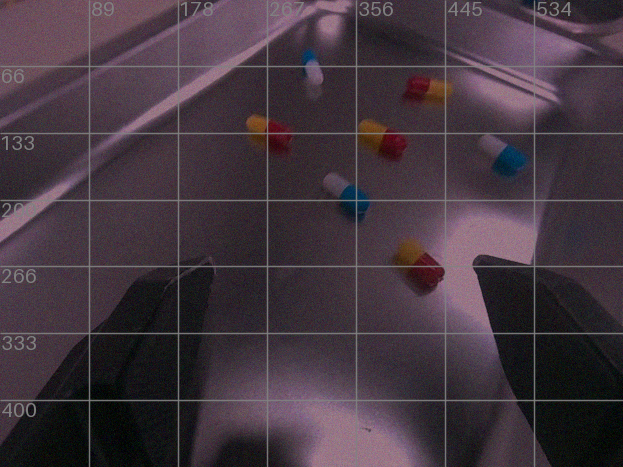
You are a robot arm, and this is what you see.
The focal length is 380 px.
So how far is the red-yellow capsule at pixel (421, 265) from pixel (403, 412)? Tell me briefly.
Best guess: 47 mm.
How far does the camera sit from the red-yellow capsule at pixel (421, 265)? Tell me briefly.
Close to 128 mm.
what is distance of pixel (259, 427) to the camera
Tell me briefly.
Depth: 98 mm.
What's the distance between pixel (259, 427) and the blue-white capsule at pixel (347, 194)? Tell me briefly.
They're about 83 mm apart.
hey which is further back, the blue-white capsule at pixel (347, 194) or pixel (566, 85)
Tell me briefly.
It would be pixel (566, 85).
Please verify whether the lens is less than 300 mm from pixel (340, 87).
yep
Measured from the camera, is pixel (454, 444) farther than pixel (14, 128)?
nope
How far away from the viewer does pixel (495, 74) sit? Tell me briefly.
Looks like 209 mm.
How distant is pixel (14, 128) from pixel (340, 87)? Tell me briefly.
I'd say 134 mm.
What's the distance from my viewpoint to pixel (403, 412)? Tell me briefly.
I'd estimate 103 mm.
